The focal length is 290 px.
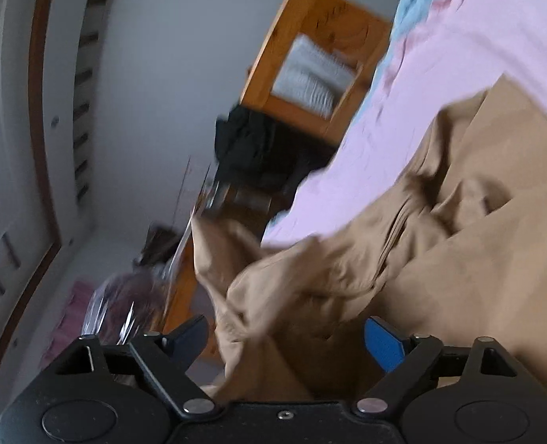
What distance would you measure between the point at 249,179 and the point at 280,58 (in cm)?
57.9

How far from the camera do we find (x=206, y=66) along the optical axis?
77.20 inches

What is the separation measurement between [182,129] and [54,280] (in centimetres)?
235.5

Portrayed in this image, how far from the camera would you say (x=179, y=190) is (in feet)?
9.238

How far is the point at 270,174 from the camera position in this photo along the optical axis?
1028 mm

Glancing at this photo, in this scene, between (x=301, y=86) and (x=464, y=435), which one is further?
(x=301, y=86)

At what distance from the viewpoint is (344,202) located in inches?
18.08

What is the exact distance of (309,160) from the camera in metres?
0.954

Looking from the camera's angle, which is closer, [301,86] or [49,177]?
[301,86]

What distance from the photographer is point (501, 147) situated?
0.514 feet

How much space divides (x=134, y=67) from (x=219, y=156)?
5.574 feet

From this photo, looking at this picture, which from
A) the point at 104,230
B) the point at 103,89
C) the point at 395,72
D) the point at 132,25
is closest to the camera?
the point at 395,72

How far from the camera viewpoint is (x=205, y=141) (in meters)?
2.417

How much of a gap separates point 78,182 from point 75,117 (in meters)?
0.831

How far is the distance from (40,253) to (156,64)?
233.6 cm

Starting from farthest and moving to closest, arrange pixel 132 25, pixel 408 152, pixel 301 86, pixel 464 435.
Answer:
1. pixel 132 25
2. pixel 301 86
3. pixel 408 152
4. pixel 464 435

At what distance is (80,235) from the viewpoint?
320.3 cm

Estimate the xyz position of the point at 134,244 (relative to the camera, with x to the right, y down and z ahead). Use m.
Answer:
(-1.768, 0.254, 3.445)

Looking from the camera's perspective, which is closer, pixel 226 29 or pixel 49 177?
pixel 226 29

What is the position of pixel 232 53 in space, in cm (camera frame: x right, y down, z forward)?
(-30.9, -122.7, 188.3)

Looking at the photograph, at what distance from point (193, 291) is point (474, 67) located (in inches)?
33.66

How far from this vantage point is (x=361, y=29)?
46.3 cm

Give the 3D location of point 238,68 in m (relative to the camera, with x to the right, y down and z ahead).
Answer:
(-0.268, -1.137, 1.954)
